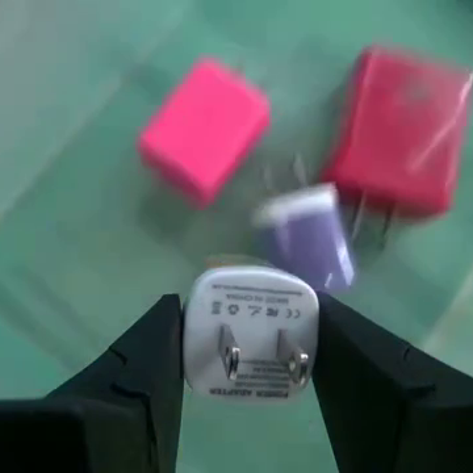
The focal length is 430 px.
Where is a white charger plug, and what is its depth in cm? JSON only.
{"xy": [251, 304], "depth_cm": 8.9}
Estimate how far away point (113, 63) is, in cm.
18.7
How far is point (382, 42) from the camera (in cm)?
19.4
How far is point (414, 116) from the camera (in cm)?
15.9
